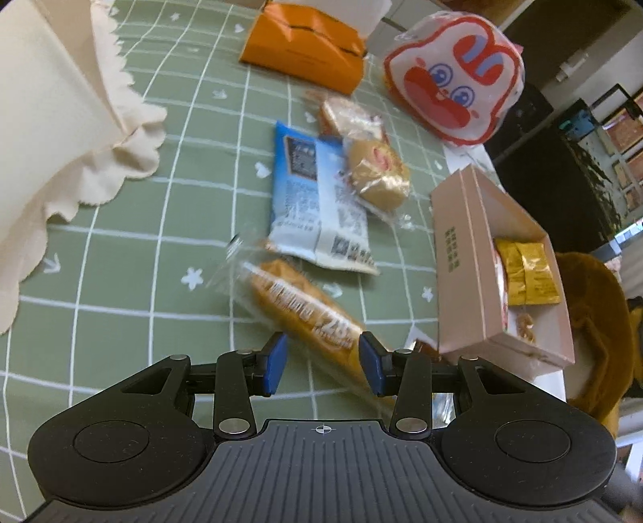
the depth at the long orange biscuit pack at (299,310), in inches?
6.2 inches
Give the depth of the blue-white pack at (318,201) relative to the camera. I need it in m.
0.230 meters
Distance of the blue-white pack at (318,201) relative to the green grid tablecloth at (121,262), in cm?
14.9 centimeters
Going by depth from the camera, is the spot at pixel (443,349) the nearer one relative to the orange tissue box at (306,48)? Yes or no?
yes
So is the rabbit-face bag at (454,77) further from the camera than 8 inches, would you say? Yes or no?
yes
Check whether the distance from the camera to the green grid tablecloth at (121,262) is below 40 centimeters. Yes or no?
yes
